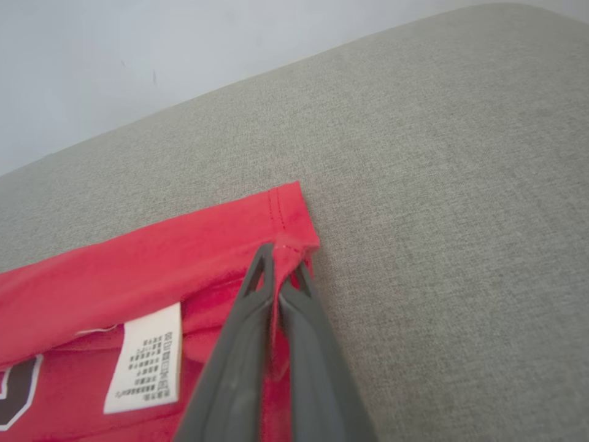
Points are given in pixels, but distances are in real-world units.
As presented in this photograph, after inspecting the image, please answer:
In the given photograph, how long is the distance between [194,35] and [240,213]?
41.2 cm

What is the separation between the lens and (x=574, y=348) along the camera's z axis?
0.10 m

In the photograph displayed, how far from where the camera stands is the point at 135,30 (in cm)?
44.9

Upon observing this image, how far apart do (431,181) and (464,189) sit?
0.02 m

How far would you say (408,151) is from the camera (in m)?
0.17

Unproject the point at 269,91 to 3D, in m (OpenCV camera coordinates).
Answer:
(-0.023, -0.122, 0.292)

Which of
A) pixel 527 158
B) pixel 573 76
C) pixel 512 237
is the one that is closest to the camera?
pixel 512 237

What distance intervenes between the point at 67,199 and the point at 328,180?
22.7 cm

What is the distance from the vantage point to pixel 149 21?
1.450 ft

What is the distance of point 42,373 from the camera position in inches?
5.49

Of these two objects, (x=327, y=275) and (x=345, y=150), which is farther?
(x=345, y=150)

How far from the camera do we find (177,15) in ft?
1.44

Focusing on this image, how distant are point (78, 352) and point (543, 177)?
9.40 inches

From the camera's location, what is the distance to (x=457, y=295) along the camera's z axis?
0.381 ft

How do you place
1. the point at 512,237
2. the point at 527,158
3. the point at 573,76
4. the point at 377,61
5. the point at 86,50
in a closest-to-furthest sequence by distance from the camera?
the point at 512,237 < the point at 527,158 < the point at 573,76 < the point at 377,61 < the point at 86,50

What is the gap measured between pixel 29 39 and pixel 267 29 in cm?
35.5

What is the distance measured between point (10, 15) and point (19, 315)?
50.6 centimetres

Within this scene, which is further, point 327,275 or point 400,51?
point 400,51

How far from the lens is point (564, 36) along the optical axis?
0.23m

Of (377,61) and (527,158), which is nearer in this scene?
(527,158)

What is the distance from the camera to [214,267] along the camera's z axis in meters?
0.14

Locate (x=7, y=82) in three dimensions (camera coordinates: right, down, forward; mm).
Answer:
(-466, -226, 477)

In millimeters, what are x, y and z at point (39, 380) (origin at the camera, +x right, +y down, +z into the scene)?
(-127, 79, 137)
